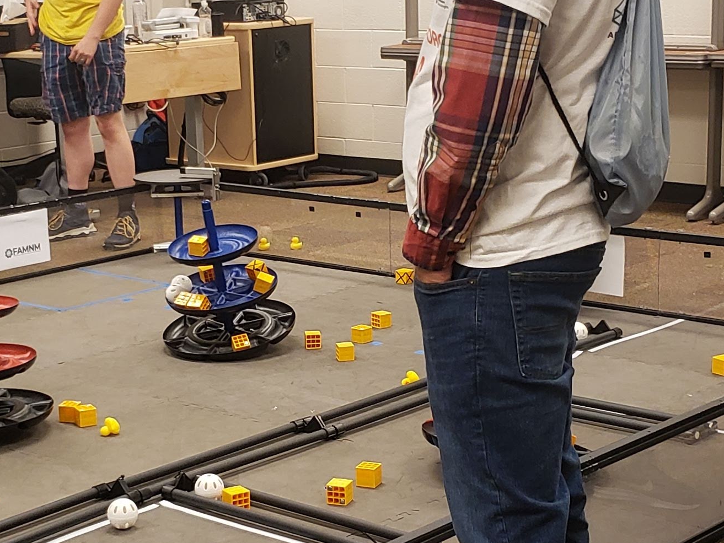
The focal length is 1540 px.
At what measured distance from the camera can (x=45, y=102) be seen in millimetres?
6458

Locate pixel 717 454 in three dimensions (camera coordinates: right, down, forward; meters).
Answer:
(0.71, 0.37, 3.13)

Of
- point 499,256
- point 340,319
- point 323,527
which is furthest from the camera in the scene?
point 340,319

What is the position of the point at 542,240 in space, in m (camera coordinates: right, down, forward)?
(0.20, -0.03, 1.73)

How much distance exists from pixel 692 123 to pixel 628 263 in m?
2.96

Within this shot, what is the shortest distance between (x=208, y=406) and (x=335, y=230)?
1356 mm

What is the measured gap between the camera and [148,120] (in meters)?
7.58

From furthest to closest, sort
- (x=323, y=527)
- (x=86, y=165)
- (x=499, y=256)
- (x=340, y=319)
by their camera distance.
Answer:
1. (x=86, y=165)
2. (x=340, y=319)
3. (x=323, y=527)
4. (x=499, y=256)

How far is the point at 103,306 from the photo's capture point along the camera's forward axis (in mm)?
4870

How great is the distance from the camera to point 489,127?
166 centimetres

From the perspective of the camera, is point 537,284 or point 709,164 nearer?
point 537,284

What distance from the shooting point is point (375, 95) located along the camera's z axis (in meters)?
7.92

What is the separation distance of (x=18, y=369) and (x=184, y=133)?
4461mm

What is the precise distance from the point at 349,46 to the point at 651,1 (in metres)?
6.22

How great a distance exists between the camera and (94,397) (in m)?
3.95

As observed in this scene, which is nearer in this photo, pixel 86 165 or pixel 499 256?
pixel 499 256

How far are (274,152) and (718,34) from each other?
2381 mm

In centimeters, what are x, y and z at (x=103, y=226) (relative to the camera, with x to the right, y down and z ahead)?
(-86, -15, 513)

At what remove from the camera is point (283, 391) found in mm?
3956

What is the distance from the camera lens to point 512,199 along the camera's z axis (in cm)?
174

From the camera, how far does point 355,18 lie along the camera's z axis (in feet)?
25.9

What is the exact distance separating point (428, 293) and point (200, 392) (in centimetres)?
227

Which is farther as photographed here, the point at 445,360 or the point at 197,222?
the point at 197,222
